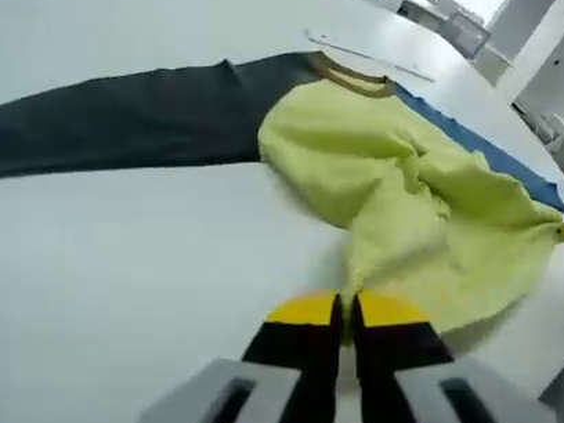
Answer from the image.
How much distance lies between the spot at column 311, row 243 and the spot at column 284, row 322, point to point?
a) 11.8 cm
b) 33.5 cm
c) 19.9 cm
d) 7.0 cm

a

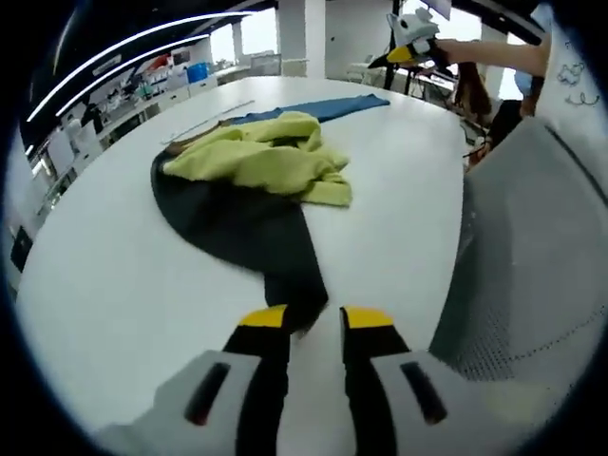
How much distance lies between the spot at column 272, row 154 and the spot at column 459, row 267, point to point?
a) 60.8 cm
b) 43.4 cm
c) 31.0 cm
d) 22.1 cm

d

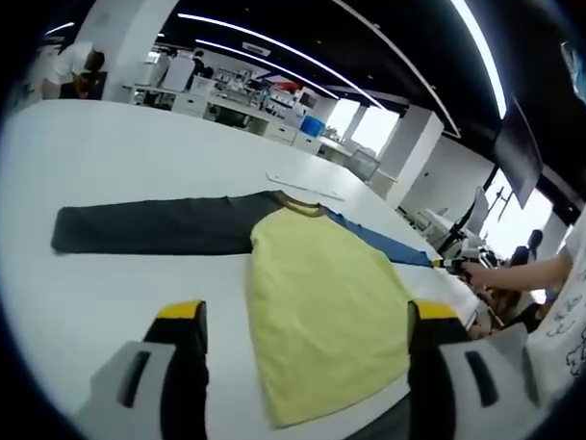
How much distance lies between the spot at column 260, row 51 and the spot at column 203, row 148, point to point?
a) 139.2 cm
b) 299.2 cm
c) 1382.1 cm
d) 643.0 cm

d

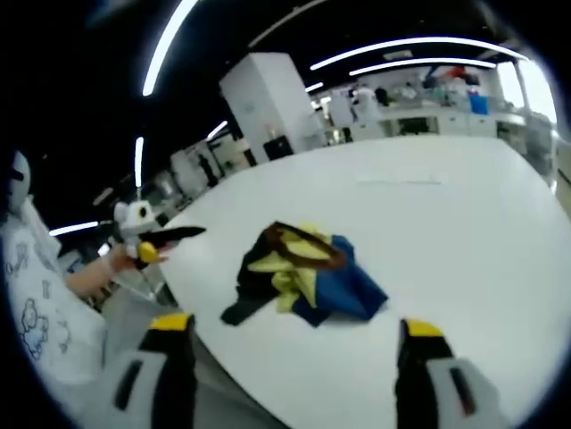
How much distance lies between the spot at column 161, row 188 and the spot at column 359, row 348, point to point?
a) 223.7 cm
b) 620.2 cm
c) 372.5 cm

b

